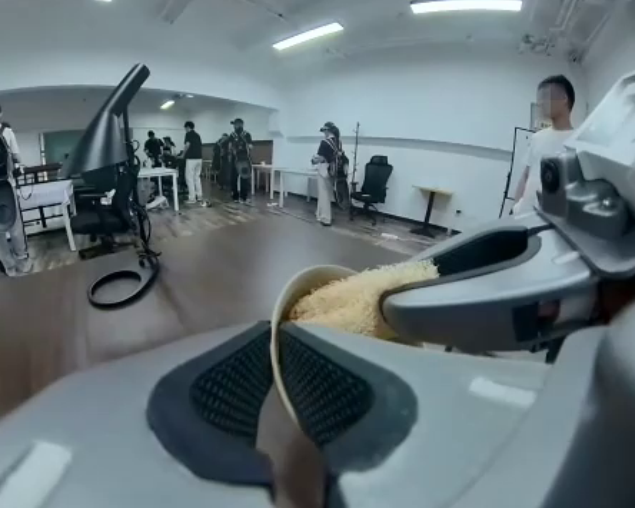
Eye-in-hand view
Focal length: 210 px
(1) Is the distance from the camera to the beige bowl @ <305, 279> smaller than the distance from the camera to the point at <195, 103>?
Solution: yes
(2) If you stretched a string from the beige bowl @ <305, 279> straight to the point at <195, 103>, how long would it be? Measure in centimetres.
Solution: 575.4
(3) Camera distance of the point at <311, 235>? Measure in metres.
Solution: 0.824
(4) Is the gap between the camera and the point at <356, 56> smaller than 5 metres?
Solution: yes
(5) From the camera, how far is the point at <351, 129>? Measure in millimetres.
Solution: 3639
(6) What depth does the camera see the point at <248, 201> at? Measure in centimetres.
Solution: 424.7
